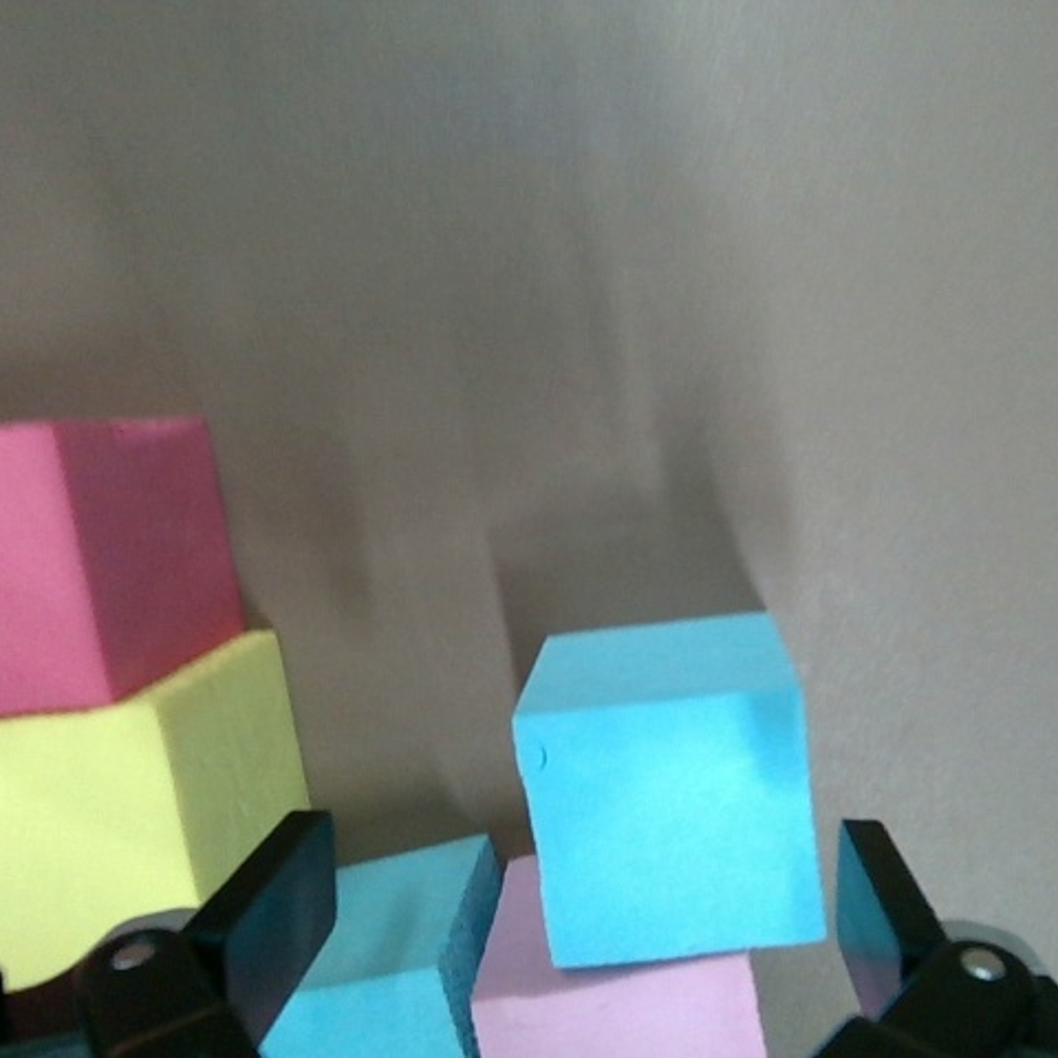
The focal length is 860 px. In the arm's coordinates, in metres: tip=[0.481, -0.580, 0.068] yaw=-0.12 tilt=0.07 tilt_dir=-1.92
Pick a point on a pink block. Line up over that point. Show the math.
Pink block: pixel (613, 1006)
Spot straight below the gripper: (590, 847)
Offset right in the picture ≈ 0.004 m
Offset up in the picture ≈ -0.034 m
Picture right, in the arm's axes = (cos(yaw), sin(yaw)) = (cos(-0.12), sin(-0.12)) = (0.993, -0.120)
Picture up, in the arm's axes = (-sin(yaw), cos(yaw)) = (0.120, 0.993)
Move = offset right × picture right + offset up × picture up = 0.004 × (0.993, -0.120) + (-0.034) × (0.120, 0.993) = (0.000, -0.034) m
Target = tip + move = (0.481, -0.580) + (0.000, -0.034) = (0.481, -0.614) m
Length of the move = √(0.000² + (-0.034)²) = 0.034 m
Lined up to begin with (within 0.02 m)? 0.034 ≥ 0.02, so no
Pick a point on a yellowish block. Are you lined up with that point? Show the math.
Yellowish block: pixel (106, 803)
Spot straight below the gripper: (590, 847)
Offset right in the picture ≈ -0.103 m
Offset up in the picture ≈ 0.006 m
Picture right, in the arm's axes = (cos(yaw), sin(yaw)) = (cos(-0.12), sin(-0.12)) = (0.993, -0.120)
Picture up, in the arm's axes = (-sin(yaw), cos(yaw)) = (0.120, 0.993)
Move = offset right × picture right + offset up × picture up = -0.103 × (0.993, -0.120) + 0.006 × (0.120, 0.993) = (-0.102, 0.018) m
Target = tip + move = (0.481, -0.580) + (-0.102, 0.018) = (0.379, -0.562) m
Length of the move = √((-0.102)² + 0.018²) = 0.104 m
Lined up (within 0.02 m)? 0.104 ≥ 0.02, so no
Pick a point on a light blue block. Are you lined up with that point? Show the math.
Light blue block: pixel (668, 790)
Spot straight below the gripper: (590, 847)
Offset right in the picture ≈ 0.016 m
Offset up in the picture ≈ 0.012 m
Picture right, in the arm's axes = (cos(yaw), sin(yaw)) = (cos(-0.12), sin(-0.12)) = (0.993, -0.120)
Picture up, in the arm's axes = (-sin(yaw), cos(yaw)) = (0.120, 0.993)
Move = offset right × picture right + offset up × picture up = 0.016 × (0.993, -0.120) + 0.012 × (0.120, 0.993) = (0.017, 0.010) m
Target = tip + move = (0.481, -0.580) + (0.017, 0.010) = (0.498, -0.570) m
Length of the move = √(0.017² + 0.010²) = 0.01972 m
Lined up (within 0.02 m)? 0.01972 < 0.02, so yes
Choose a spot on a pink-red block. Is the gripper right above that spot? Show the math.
Pink-red block: pixel (73, 552)
Spot straight below the gripper: (590, 847)
Offset right in the picture ≈ -0.107 m
Offset up in the picture ≈ 0.059 m
Picture right, in the arm's axes = (cos(yaw), sin(yaw)) = (cos(-0.12), sin(-0.12)) = (0.993, -0.120)
Picture up, in the arm's axes = (-sin(yaw), cos(yaw)) = (0.120, 0.993)
Move = offset right × picture right + offset up × picture up = -0.107 × (0.993, -0.120) + 0.059 × (0.120, 0.993) = (-0.099, 0.071) m
Target = tip + move = (0.481, -0.580) + (-0.099, 0.071) = (0.382, -0.509) m
Length of the move = √((-0.099)² + 0.071²) = 0.122 m
Lined up (within 0.02 m)? 0.122 ≥ 0.02, so no
